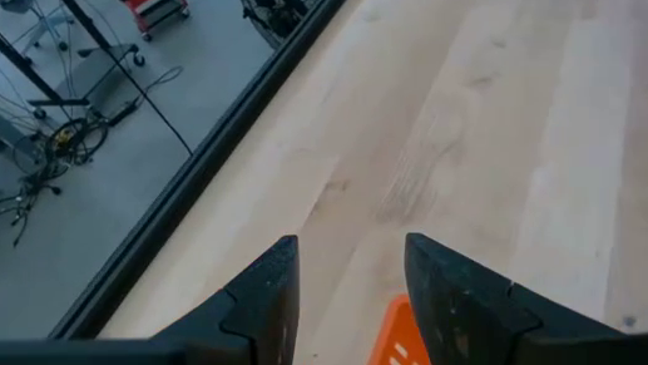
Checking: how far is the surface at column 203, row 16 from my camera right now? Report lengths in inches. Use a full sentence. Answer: The depth of the surface at column 203, row 16 is 112.8 in.
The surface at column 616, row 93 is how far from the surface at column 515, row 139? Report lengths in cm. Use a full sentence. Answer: The straight-line distance between the surface at column 515, row 139 and the surface at column 616, row 93 is 7.7 cm.
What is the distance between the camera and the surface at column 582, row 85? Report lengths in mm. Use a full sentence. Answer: Relative to the camera, the surface at column 582, row 85 sits at a depth of 304 mm.
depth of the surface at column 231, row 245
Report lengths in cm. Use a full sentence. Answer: The camera is separated from the surface at column 231, row 245 by 31.4 cm.
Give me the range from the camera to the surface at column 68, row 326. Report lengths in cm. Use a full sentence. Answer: From the lens, the surface at column 68, row 326 is about 29.1 cm away.
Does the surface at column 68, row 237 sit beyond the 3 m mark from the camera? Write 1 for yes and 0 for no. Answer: 0
